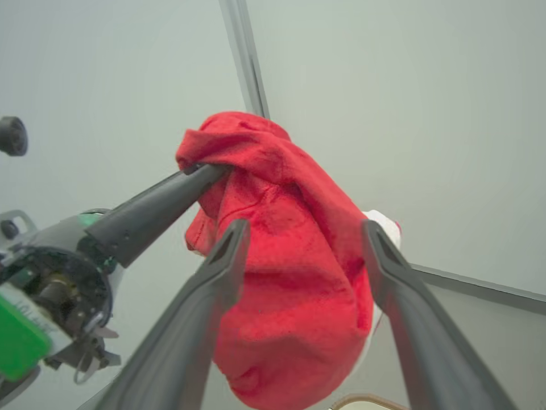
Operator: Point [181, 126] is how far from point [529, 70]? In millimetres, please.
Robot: 775 mm
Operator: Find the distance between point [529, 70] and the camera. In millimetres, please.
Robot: 483 mm
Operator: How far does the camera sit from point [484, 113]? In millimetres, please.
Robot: 560 mm
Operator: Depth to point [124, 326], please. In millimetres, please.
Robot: 713 mm
